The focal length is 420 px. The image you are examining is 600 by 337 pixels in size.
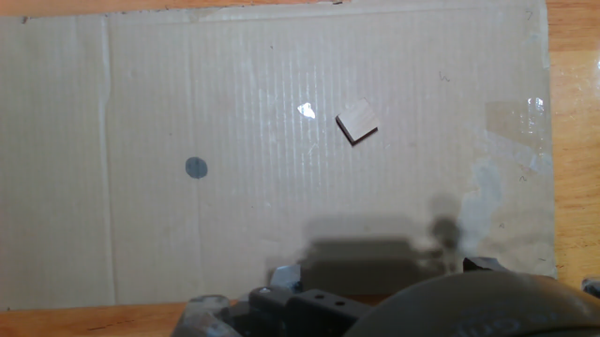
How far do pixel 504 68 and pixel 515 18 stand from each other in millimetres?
50

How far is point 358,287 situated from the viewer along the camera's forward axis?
1.375 ft

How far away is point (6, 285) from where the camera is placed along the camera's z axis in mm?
418

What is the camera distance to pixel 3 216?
0.417 meters

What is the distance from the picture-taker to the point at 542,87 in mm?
417

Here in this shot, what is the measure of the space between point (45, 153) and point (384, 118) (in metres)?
0.334

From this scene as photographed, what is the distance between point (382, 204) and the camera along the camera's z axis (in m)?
0.418

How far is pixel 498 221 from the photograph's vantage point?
0.419m

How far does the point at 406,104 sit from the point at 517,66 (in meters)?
0.114

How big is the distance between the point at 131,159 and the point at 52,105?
0.093 meters

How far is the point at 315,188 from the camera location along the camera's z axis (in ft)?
1.372

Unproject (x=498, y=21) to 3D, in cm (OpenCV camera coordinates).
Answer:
(18.7, -14.6, 41.5)

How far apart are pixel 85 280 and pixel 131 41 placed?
239mm

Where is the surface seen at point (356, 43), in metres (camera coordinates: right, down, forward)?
(0.049, -0.125, 0.416)

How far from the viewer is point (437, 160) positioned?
1.369ft

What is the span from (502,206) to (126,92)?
38.6 cm

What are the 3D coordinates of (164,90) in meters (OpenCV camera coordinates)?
(-0.139, -0.079, 0.417)

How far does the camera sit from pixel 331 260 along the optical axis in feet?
1.374
